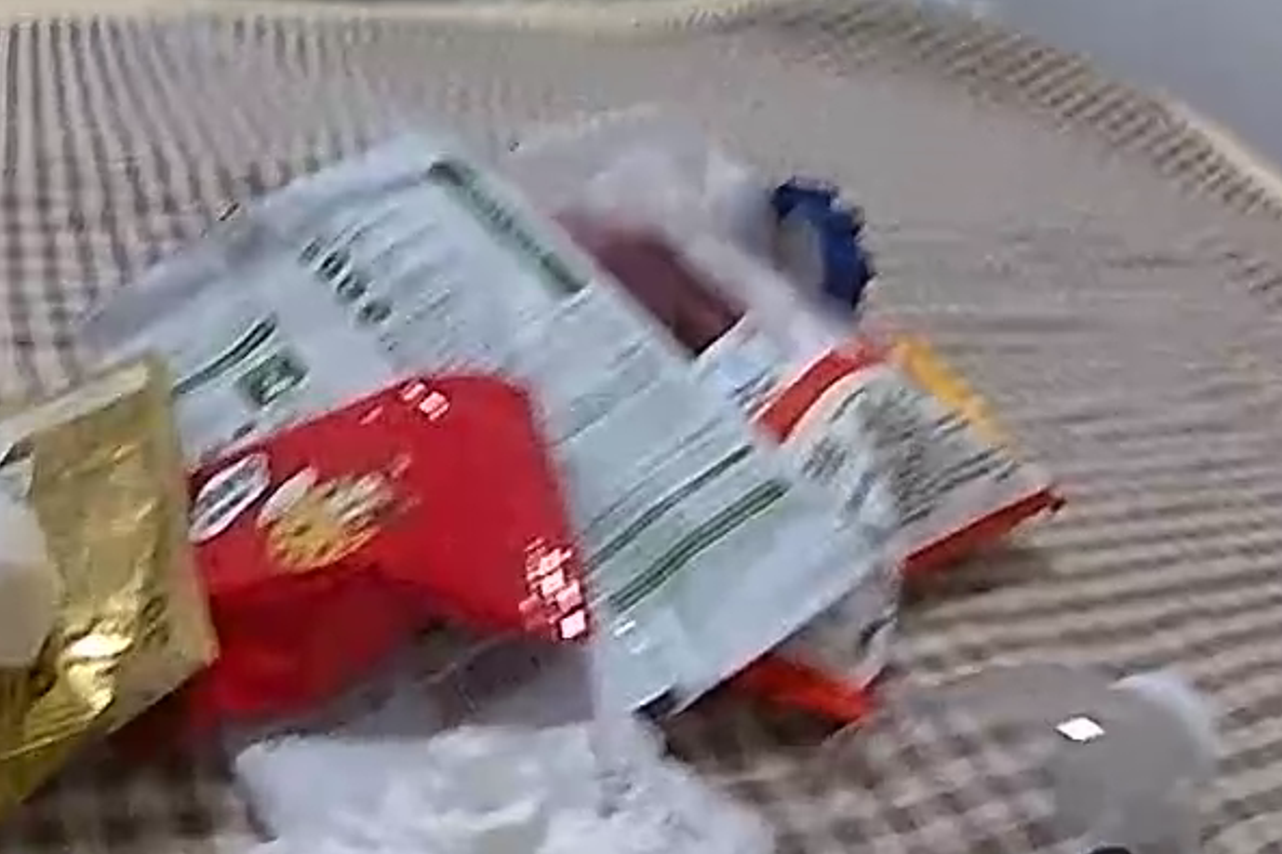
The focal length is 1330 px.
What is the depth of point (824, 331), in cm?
31.9
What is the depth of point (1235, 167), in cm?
82.0
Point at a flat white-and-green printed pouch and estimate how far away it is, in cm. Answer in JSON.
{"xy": [522, 388], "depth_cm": 27.8}
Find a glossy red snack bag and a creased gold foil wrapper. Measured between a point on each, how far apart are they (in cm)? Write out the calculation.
Glossy red snack bag: pixel (392, 561), depth ≈ 22.8 cm
Creased gold foil wrapper: pixel (78, 604), depth ≈ 23.6 cm
Offset across the image ≈ 6.0 cm
Depth offset = 23.6 - 22.8 = 0.8 cm
Distance = √(offset across the image² + depth offset²) = √(6.0² + 0.8²) = 6.1 cm
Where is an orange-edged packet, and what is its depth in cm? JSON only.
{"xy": [900, 452], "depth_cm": 29.5}
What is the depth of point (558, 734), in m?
0.228
